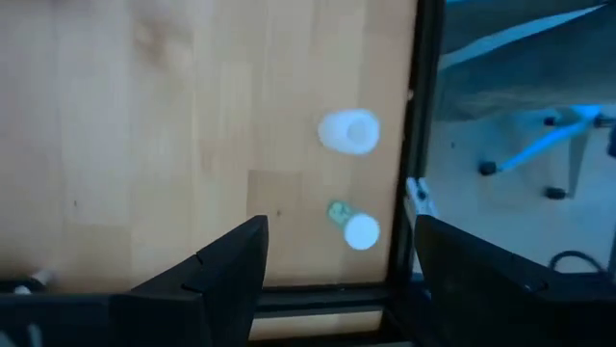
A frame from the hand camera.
**The spot at (439, 43) is how far from the spot at (258, 104) (cm)? Just the number.**
18.1

**The spot at (75, 279) is how far from the spot at (492, 125) (cm)? Just the number.**
143.4

**Looking at this photo, what's the depth of the spot at (492, 125) (cm)? Just the number.**
128.7

**What depth does the camera see the spot at (59, 144) at (cm)? Just the number.**
23.5

